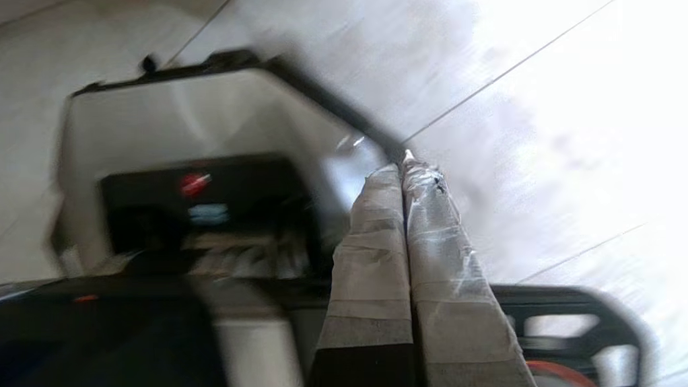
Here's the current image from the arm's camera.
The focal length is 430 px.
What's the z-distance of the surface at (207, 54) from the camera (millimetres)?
702 millimetres.
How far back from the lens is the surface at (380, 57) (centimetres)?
64.4 centimetres.
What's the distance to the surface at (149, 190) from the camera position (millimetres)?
534 millimetres.
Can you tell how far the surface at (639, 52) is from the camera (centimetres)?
56.3 centimetres.
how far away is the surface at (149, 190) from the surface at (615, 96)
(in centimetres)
64.1 centimetres.
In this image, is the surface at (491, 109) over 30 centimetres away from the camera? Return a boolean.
True
